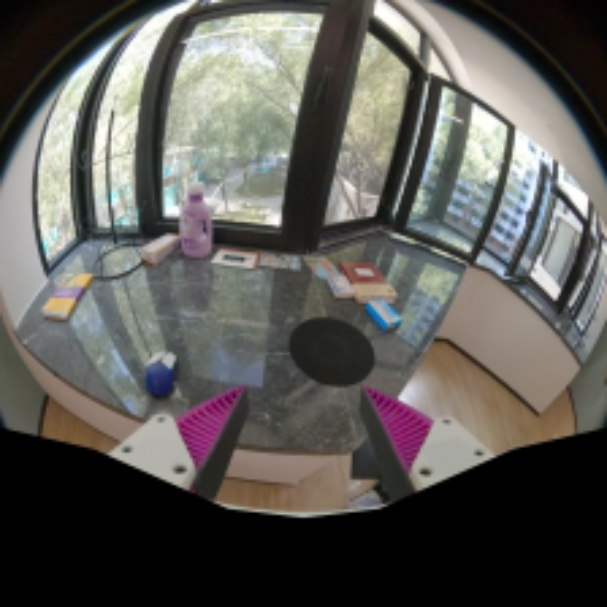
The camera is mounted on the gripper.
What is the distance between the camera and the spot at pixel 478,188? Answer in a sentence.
From the lens, the spot at pixel 478,188 is about 102 cm away.
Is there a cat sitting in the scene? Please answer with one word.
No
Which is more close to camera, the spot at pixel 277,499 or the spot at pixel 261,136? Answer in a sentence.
Comparing the spot at pixel 277,499 with the spot at pixel 261,136, the nearer to the camera is the spot at pixel 261,136.
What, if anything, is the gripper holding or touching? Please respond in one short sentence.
The gripper does not appear to be holding or touching anything.
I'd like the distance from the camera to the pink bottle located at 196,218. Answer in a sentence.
Looking through the camera, the pink bottle located at 196,218 is about 71 cm away.
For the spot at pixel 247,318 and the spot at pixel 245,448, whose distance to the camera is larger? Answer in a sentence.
Of the spot at pixel 247,318 and the spot at pixel 245,448, the more distant from the viewpoint is the spot at pixel 247,318.
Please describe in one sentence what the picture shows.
The picture shows a wide-angle view of an open gripper with magenta ribbed fingers before a dark stone countertop that holds a purplish-pink bottle, a round black mat, a blue and white object and several small boxes, beside windows overlooking trees and buildings.
